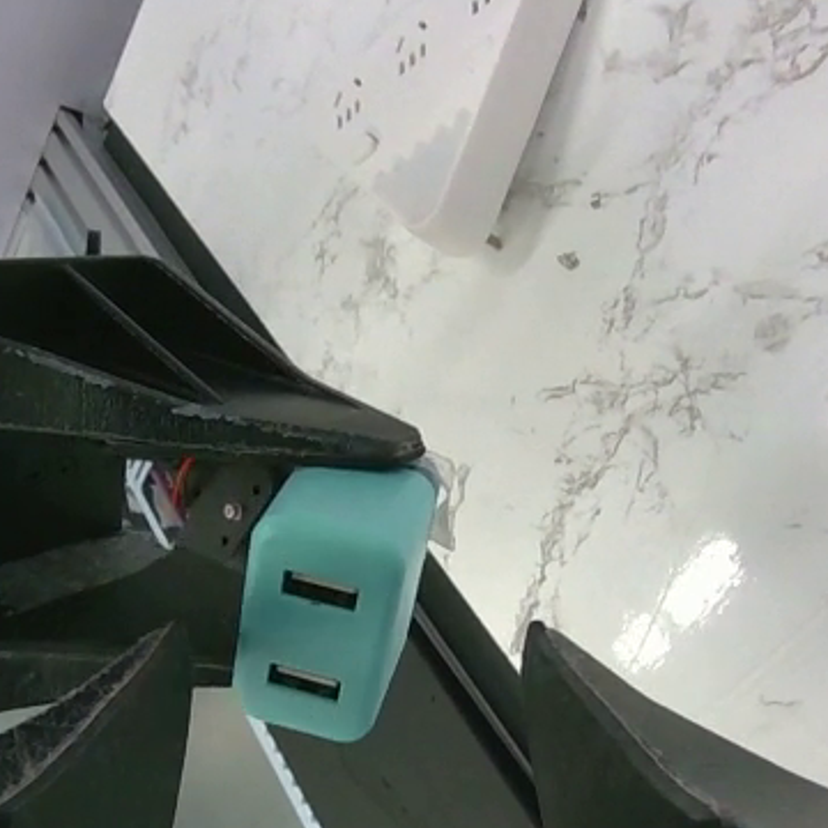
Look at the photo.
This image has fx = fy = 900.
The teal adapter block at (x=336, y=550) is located 1.9 cm from the end effector's fingertips.
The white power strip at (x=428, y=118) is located 29.0 cm from the end effector's fingertips.
